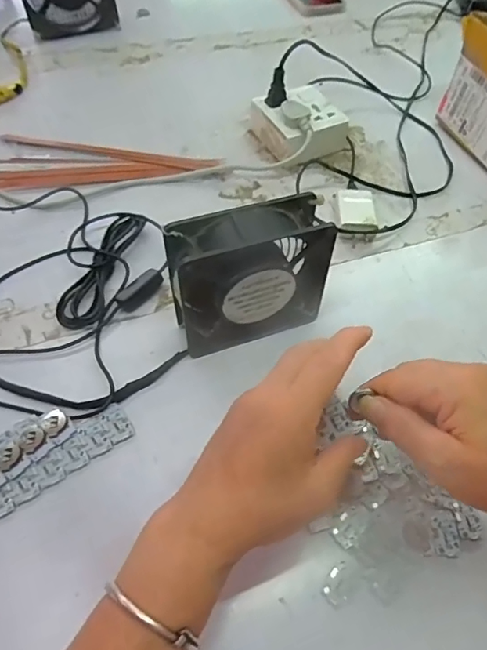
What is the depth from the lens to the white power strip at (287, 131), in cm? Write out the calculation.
Opposite edges: (249, 124), (349, 124)
Actual size parallel to the image plane ≈ 12.0 cm
Size in the image = 349 − 249 = 100 px
Focal length ≈ 480 px
Depth = focal length × actual size / size in the image = 480 × 12.0 / 100 = 57.6 cm
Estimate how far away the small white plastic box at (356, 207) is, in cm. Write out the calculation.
Opposite edges: (336, 210), (375, 210)
Actual size parallel to the image plane ≈ 4.1 cm
Size in the image = 375 − 336 = 39 px
Depth = focal length × actual size / size in the image = 480 × 4.1 / 39 = 50.5 cm
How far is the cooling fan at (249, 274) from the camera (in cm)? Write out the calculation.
Opposite edges: (168, 273), (337, 233)
Actual size parallel to the image plane ≈ 13.8 cm
Size in the image = √((337 − 168)² + (273 − 233)²) = 174 px
Depth = focal length × actual size / size in the image = 480 × 13.8 / 174 = 38.1 cm
